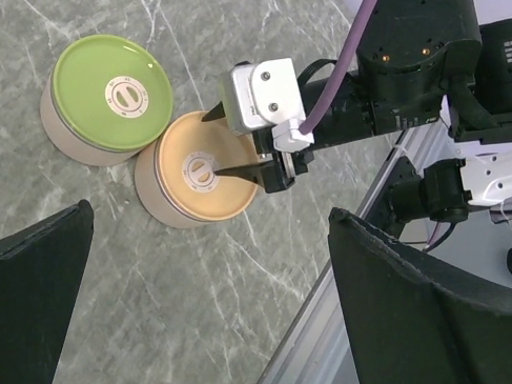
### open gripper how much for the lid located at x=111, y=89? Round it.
11 cm

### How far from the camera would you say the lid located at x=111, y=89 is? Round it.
39 cm

